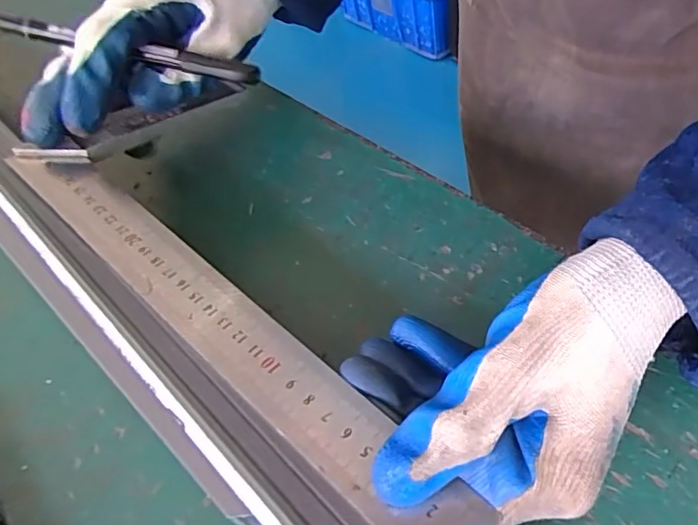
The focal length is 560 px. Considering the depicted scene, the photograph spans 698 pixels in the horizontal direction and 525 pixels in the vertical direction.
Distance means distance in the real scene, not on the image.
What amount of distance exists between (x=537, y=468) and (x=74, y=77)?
0.904 ft

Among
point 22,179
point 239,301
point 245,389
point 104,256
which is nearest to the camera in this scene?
point 245,389

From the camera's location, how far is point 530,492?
0.175 metres

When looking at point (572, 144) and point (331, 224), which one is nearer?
point (331, 224)

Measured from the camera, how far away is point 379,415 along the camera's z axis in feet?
0.696

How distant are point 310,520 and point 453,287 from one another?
5.39 inches

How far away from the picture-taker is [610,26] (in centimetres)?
40.9

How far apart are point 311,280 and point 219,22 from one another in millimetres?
160

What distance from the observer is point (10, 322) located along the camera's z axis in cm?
34.1

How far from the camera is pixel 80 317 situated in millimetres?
280

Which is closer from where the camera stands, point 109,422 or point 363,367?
point 363,367

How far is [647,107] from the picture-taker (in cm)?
42.9

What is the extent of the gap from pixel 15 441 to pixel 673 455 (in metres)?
0.281

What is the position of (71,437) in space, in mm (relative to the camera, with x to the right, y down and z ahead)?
(-114, 74, 284)

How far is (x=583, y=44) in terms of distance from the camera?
0.448 metres

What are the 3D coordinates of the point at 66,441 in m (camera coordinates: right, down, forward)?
(-0.116, 0.075, 0.283)

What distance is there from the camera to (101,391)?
0.975 ft

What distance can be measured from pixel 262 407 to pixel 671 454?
0.165 metres

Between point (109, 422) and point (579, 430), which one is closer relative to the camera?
point (579, 430)

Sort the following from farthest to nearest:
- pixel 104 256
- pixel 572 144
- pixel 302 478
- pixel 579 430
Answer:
pixel 572 144 > pixel 104 256 > pixel 302 478 > pixel 579 430

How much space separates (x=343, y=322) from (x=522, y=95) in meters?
0.354

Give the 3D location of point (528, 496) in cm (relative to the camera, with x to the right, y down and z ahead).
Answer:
(5.8, 7.3, 17.5)

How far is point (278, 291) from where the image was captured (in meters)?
0.309
